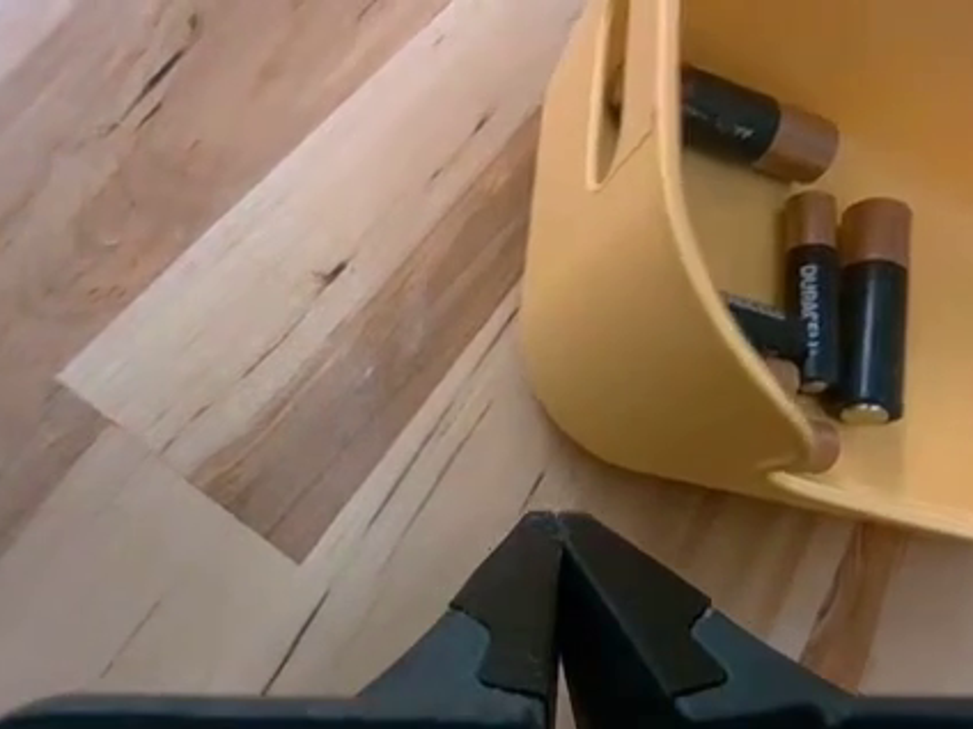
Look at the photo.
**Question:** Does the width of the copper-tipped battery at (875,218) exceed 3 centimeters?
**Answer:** no

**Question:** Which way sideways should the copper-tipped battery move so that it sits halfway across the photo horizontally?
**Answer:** left

